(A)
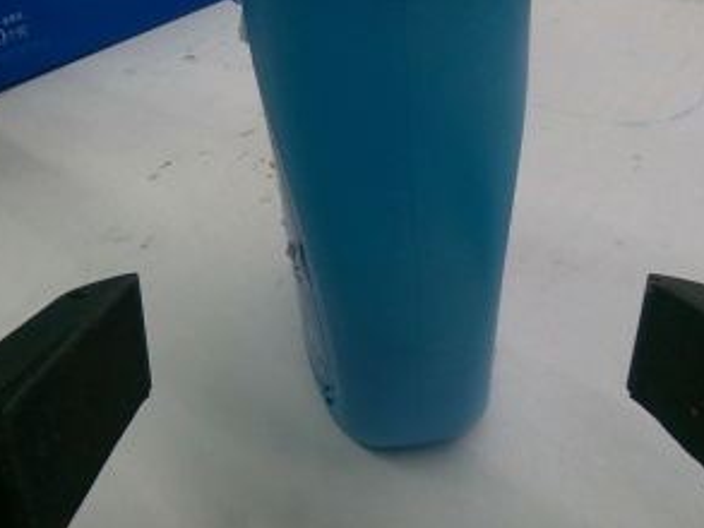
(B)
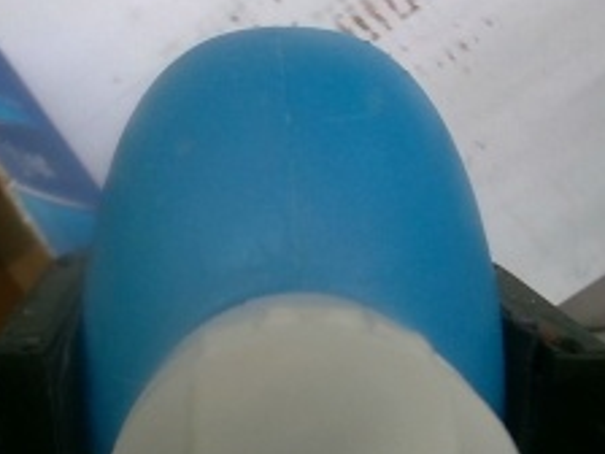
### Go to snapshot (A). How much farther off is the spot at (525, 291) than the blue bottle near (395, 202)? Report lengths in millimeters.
Around 88 millimeters

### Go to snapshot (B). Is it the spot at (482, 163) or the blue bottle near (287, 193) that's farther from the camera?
The spot at (482, 163)

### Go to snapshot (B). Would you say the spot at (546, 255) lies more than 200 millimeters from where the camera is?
Yes

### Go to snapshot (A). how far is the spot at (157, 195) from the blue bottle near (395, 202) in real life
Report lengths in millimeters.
Around 182 millimeters

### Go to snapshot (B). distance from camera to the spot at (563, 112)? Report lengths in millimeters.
Around 431 millimeters

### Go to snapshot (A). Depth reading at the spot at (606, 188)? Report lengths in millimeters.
Around 211 millimeters

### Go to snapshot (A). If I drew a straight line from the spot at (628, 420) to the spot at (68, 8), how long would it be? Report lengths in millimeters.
Around 419 millimeters

